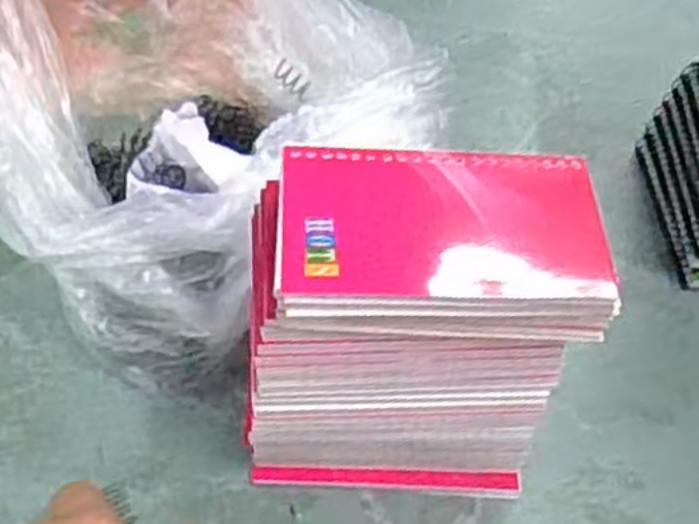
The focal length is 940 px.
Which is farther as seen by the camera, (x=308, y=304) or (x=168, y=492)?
(x=168, y=492)

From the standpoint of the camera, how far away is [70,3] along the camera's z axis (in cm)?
57.8

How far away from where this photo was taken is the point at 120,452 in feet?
1.499

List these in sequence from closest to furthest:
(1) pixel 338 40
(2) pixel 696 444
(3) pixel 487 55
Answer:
(2) pixel 696 444, (1) pixel 338 40, (3) pixel 487 55

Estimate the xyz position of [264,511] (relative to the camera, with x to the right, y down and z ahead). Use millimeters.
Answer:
(-40, 118, 439)

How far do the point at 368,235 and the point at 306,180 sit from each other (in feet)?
0.121

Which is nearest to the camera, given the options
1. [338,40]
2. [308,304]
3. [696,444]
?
[308,304]

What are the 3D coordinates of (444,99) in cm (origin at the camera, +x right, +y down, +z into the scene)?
(5.2, -8.8, 51.1)

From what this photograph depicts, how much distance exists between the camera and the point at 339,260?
35.7 centimetres

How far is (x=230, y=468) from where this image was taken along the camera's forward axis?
45.2 centimetres

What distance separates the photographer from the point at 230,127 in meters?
0.604

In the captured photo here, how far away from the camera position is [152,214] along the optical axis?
444 millimetres

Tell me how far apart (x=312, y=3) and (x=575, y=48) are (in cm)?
23.2

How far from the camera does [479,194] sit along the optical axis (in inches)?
15.27

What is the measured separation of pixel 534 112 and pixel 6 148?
1.123ft

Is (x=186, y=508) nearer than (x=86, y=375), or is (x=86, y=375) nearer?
(x=186, y=508)

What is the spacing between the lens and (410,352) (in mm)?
388

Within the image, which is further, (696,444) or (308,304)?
(696,444)

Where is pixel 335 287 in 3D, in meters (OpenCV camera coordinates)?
(-0.005, 0.010, 0.352)

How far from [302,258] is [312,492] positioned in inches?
5.70

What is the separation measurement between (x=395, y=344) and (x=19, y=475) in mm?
196

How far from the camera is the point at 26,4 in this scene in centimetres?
53.8

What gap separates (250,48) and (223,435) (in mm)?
236
